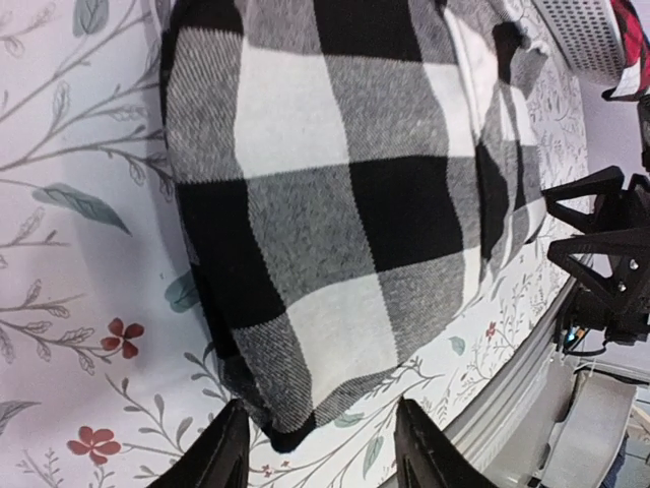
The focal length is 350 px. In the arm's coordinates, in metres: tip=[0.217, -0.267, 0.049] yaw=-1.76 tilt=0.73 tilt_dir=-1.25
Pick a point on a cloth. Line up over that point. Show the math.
Cloth: at (352, 151)
Going straight down, the gripper lands at: (249, 358)
Error right in the image ≈ 0.025 m
Error up in the image ≈ 0.078 m
Image right, in the arm's axes = (cos(yaw), sin(yaw)) = (cos(-1.76), sin(-1.76)) = (-0.188, -0.982)
Image up, in the arm's axes = (-sin(yaw), cos(yaw)) = (0.982, -0.188)
Move = error right * image right + error up * image up = 0.025 * (-0.188, -0.982) + 0.078 * (0.982, -0.188) = (0.072, -0.039) m
Target = tip + move = (0.217, -0.267) + (0.072, -0.039) = (0.289, -0.306) m
Length of the move = sqrt(0.072^2 + (-0.039)^2) = 0.082 m
Lined up before moving (within 0.02 m)? 0.082 >= 0.02, so no
